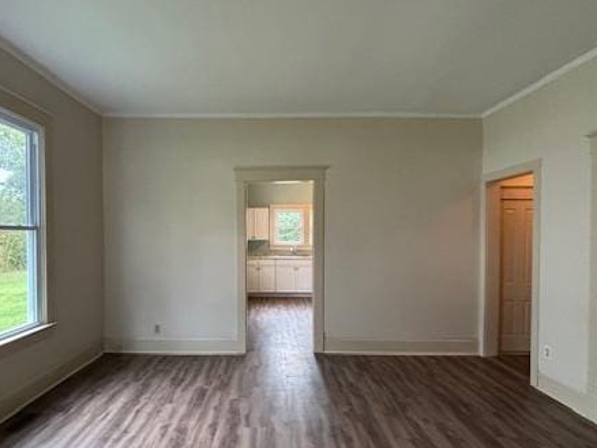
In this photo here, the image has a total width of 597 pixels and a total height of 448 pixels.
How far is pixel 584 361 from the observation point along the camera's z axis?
3087 mm

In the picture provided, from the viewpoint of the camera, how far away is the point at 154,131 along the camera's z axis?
447 centimetres

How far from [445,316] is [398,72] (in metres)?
2.78

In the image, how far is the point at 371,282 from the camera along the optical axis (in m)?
4.56

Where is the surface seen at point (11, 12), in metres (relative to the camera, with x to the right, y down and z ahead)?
(-1.83, -1.34, 2.40)

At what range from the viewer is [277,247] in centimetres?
915

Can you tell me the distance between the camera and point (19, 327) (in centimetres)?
296

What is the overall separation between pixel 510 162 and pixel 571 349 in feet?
6.19

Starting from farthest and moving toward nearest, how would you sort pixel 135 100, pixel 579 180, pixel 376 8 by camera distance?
1. pixel 135 100
2. pixel 579 180
3. pixel 376 8

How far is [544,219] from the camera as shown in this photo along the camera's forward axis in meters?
3.58

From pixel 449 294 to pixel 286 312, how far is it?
339 cm

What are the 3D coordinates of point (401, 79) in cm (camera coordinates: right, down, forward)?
(91, -128, 359)

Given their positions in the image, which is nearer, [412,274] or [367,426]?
[367,426]

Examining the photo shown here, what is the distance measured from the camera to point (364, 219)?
15.0ft

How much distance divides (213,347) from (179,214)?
1.63 metres

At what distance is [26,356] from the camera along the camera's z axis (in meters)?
2.93

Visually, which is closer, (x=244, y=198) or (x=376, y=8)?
(x=376, y=8)

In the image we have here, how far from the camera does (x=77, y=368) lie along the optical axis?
3.72 m

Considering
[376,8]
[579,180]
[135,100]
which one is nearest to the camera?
[376,8]

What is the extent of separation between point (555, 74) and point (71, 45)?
3913 millimetres

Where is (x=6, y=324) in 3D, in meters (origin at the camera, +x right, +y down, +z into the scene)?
(-2.29, 0.79, 2.81)

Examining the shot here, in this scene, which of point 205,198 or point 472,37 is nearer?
point 472,37

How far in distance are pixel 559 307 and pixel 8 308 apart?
452 centimetres
